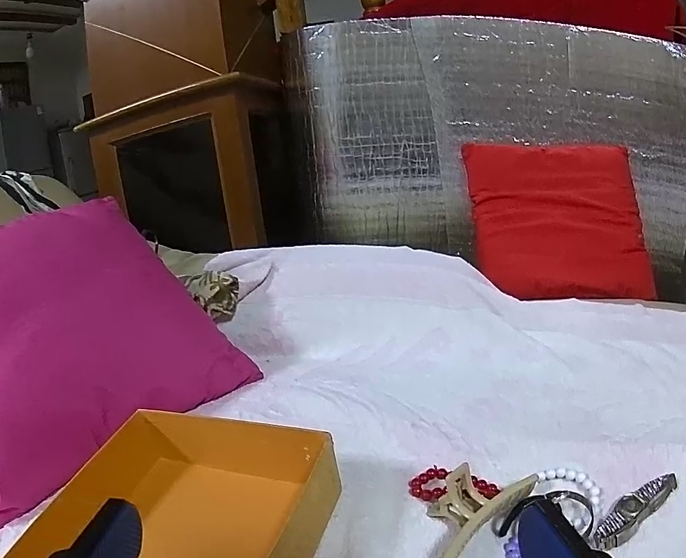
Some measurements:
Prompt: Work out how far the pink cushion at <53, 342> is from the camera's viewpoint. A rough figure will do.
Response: roughly 39 centimetres

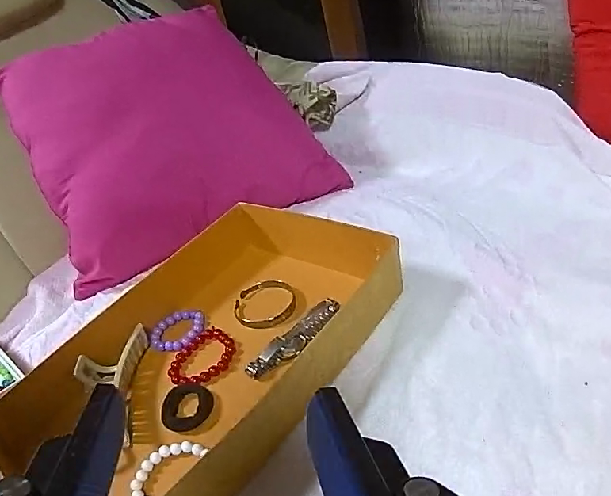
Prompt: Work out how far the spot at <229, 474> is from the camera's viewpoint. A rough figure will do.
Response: roughly 30 centimetres

